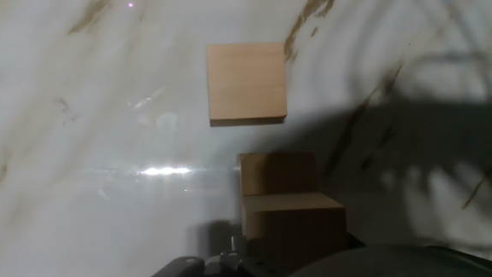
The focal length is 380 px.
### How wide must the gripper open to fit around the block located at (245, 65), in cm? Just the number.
4.9

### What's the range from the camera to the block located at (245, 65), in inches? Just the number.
9.6

